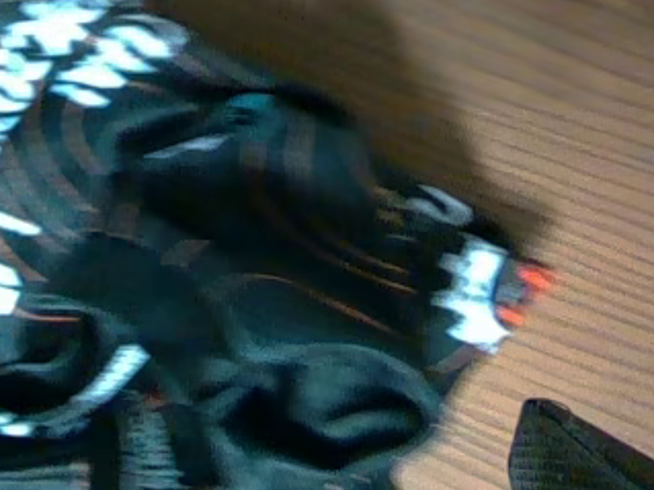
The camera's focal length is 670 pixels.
> Give the 3D distance separating the surface at (322,429) and the surface at (484,472). Measure in cm.
Just about 8.0 centimeters.
> camera to the surface at (322,429) distance pls
Measure in cm.
About 16.4 centimeters.
> how far is the surface at (203,218) from the surface at (107,421) in real life
Measure in cm.
Around 6.0 centimeters.
> In the actual world, the surface at (218,19) is how far from the surface at (382,52)? Measure in cm.
4.5 centimeters
> Which is closer to where the photo was taken from, the surface at (484,472) or the surface at (203,218)?
The surface at (203,218) is closest.
> Estimate the distance from the camera to the surface at (218,19). Measure in cm.
Roughly 17.5 centimeters from the viewpoint.
> How far does the surface at (19,349) lie from the point of view of this shot? Measure in cm.
16.2 centimeters from the camera.
